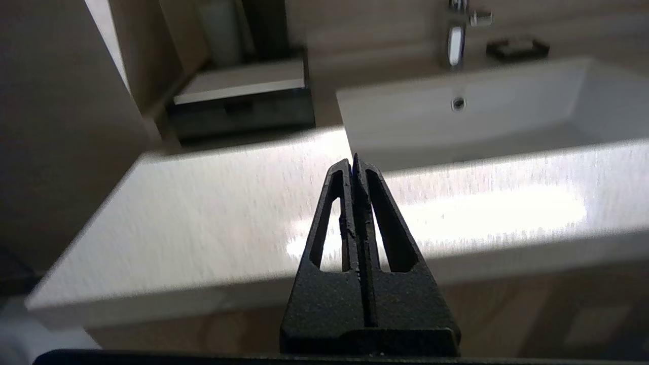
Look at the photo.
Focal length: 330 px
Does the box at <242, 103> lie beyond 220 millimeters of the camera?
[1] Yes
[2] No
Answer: 1
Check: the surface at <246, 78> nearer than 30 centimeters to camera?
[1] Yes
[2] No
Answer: 2
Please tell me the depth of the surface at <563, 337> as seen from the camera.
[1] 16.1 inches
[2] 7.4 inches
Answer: 1
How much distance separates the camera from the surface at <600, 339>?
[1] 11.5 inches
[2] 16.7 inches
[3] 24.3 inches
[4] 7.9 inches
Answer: 2
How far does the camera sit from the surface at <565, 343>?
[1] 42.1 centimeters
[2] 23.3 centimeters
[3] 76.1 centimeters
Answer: 1
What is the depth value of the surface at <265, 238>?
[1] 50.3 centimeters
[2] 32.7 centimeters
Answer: 2
